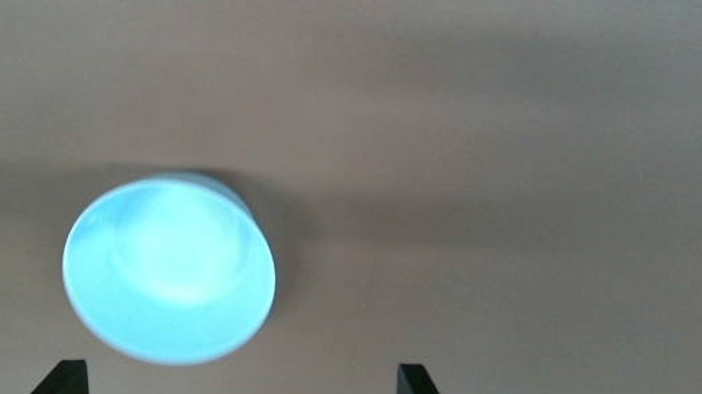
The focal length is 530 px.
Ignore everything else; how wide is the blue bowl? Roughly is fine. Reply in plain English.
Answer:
It measures about 117 mm.
